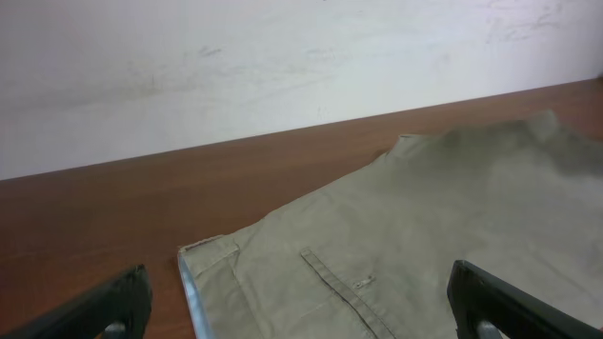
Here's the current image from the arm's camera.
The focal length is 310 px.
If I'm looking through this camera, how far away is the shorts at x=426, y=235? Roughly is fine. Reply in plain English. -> Around 34 cm.
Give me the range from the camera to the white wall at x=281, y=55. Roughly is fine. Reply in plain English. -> That's 56 cm.
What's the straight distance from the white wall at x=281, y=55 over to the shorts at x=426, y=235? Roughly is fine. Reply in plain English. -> They're about 40 cm apart.
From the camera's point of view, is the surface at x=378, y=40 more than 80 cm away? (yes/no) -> no
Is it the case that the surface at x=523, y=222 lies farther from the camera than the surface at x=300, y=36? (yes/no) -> no
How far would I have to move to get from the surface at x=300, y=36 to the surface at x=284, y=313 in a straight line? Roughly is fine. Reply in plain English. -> Around 46 cm.
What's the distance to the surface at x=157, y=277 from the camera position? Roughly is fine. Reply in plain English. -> About 33 cm from the camera.
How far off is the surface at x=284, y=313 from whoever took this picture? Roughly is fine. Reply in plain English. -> It's roughly 28 cm from the lens.
